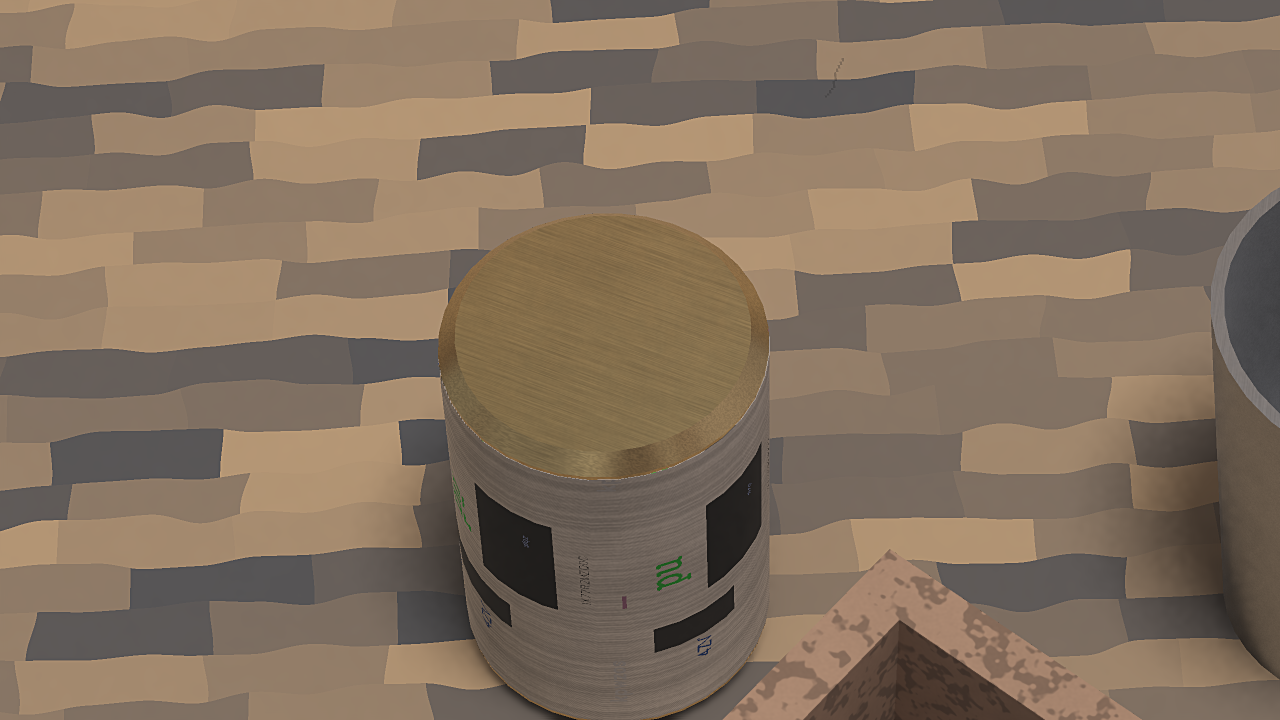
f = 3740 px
[request] How far is the can at <610, 463> from me, looking through this camera? Answer in millimeters. A rough figure will do. Answer in a sentence.
[reply] The distance from the camera to the can at <610, 463> is 810 millimetres.
[request] Tell me the distance from the camera to the spot at pixel <1245, 189>. Answer in millimeters. A rough figure will do. Answer in a sentence.
[reply] The distance between the lens and the spot at pixel <1245, 189> is 990 millimetres.
[request] Using depth, how far is the can at <610, 463> from the spot at pixel <1259, 26>? Answer in millimeters. A rough figure will do. Answer in a sentence.
[reply] The Euclidean distance from the can at <610, 463> to the spot at pixel <1259, 26> measures 301 millimetres.
[request] Estimate how far from the lens the spot at pixel <1259, 26> is. Answer in millimeters. A rough figure will do. Answer in a sentence.
[reply] From the lens, the spot at pixel <1259, 26> is about 1025 millimetres away.
[request] I'd like the distance from the camera to the spot at pixel <748, 653>. Answer in millimeters. A rough figure will do. Answer in a sentence.
[reply] The picture puts the spot at pixel <748, 653> at a depth of 900 millimetres.
[request] Is the spot at pixel <659, 614> at a shallower depth than the spot at pixel <238, 32>? Answer yes or no.
[reply] yes
